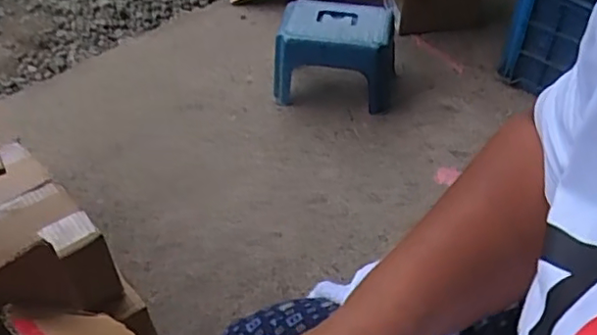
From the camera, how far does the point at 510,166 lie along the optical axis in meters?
0.36

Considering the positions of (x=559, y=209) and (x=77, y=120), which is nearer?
(x=559, y=209)

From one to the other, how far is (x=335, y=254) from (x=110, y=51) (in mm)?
893

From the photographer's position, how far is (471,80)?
1.60m

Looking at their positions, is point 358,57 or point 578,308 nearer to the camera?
point 578,308

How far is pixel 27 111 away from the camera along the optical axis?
1.49 m

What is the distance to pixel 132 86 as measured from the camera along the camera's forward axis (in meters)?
1.51

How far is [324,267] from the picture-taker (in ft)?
3.87

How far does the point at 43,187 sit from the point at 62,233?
0.285ft

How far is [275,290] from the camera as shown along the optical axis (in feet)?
3.77

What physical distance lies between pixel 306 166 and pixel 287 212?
0.16m

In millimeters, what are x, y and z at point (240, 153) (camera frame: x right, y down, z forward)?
(-132, -32, 1420)

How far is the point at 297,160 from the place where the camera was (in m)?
1.41

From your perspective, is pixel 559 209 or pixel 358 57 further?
pixel 358 57

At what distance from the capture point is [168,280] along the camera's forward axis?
1.17 meters

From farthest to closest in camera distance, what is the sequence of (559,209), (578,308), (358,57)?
(358,57), (559,209), (578,308)

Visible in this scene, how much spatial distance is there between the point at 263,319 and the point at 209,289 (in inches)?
26.44

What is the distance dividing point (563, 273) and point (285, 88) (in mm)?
1294

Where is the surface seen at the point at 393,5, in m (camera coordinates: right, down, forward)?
(0.254, -0.430, 1.618)

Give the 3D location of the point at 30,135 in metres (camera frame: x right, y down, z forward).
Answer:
(-0.607, -0.071, 1.440)

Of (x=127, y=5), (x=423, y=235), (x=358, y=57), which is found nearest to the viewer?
(x=423, y=235)

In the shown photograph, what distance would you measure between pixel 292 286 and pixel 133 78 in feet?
2.31

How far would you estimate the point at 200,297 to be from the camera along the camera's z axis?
3.756 ft
